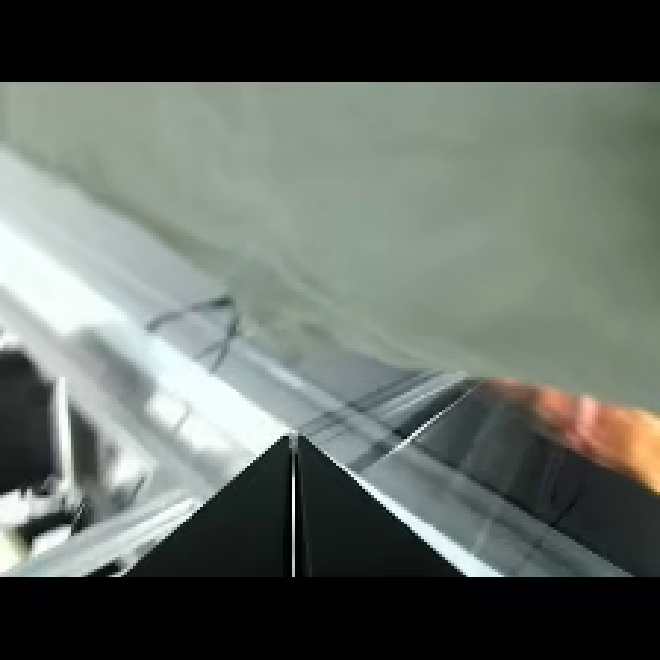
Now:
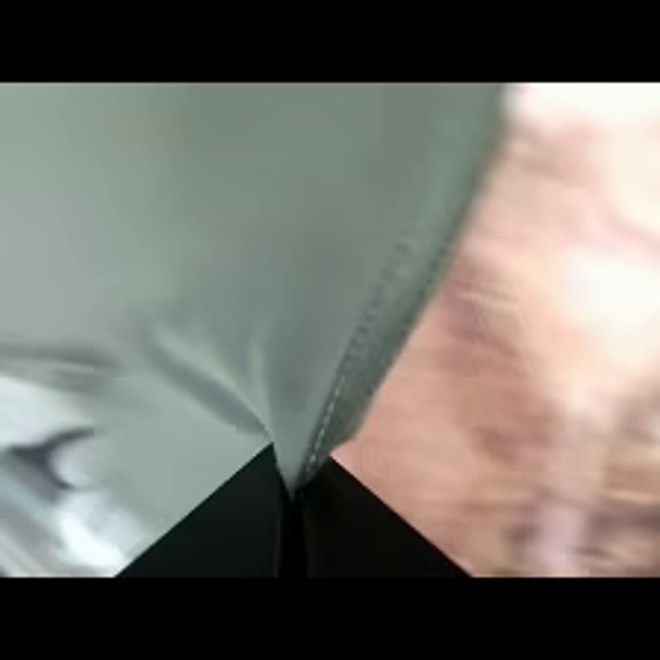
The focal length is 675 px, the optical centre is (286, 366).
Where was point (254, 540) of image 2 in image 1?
on the gripper
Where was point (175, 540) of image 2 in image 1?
on the gripper
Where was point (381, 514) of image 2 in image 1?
on the gripper
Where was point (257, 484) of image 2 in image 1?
on the gripper
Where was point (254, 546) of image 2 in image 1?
on the gripper
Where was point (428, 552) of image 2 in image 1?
on the gripper
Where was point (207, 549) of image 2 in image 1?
on the gripper
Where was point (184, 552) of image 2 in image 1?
on the gripper
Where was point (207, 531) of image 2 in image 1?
on the gripper
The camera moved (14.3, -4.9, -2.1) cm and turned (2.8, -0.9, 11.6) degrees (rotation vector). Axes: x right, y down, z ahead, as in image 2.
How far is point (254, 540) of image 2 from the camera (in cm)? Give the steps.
Match in image 1: it moves with the camera, so can't triangulate
Depth ≈ 13.1 cm
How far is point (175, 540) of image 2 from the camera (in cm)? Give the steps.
Match in image 1: it moves with the camera, so can't triangulate
Depth ≈ 13.1 cm
